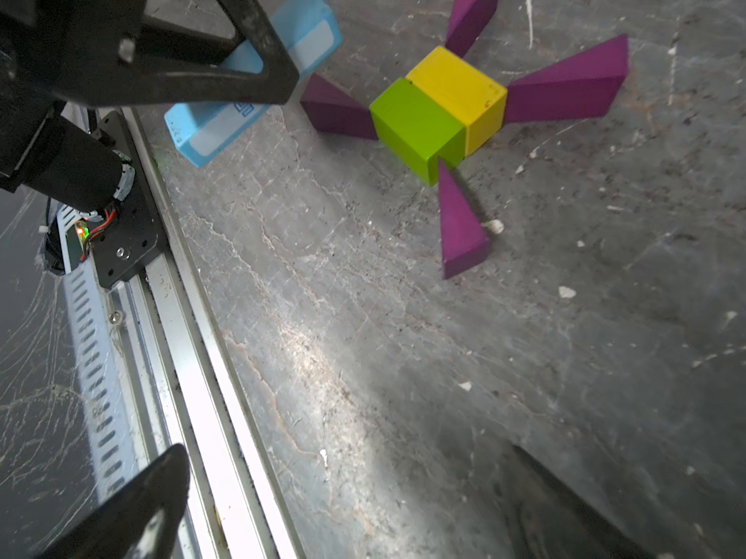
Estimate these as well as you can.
required lateral move for the yellow block at (x=467, y=94): right
lateral and vertical fingertip move to the green brick at (x=417, y=129): 3.9cm right, 7.9cm up
end effector approach distance the yellow block at (x=467, y=94): 15.2cm
